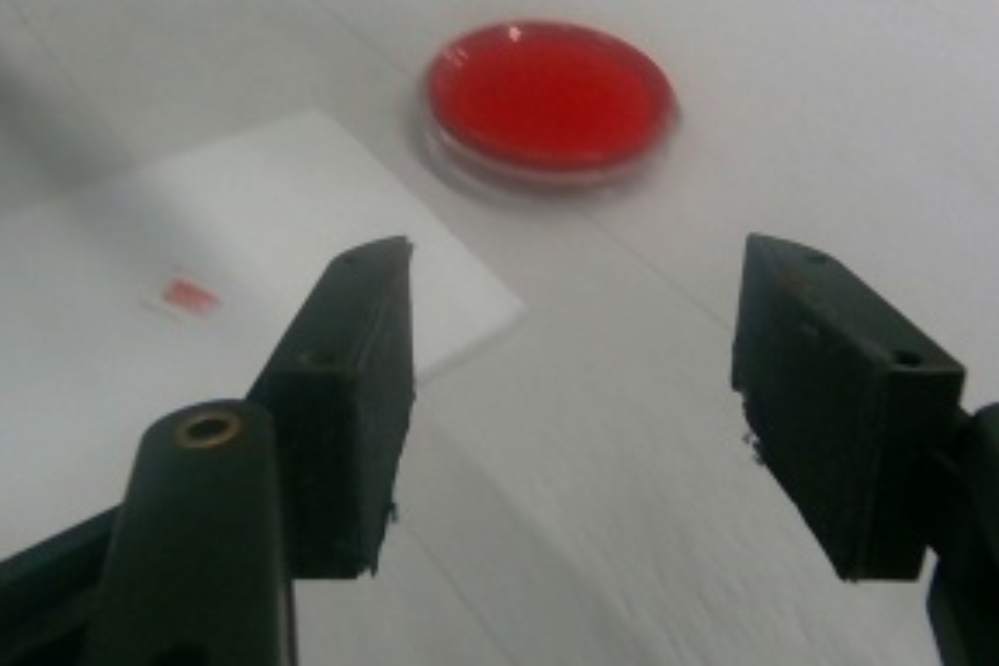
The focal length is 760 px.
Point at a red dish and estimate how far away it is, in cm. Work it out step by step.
Pixel: (549, 98)
Edge pixels: (428, 104), (674, 104)
Span in pixels = 674 − 428 = 246 px
Real span ≈ 7.4 cm
Depth = focal length × real span / span in pixels = 760 × 7.4 / 246 = 22.9 cm
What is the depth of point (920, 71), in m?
0.28
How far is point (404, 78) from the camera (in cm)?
25.3
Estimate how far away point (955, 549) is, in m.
0.07
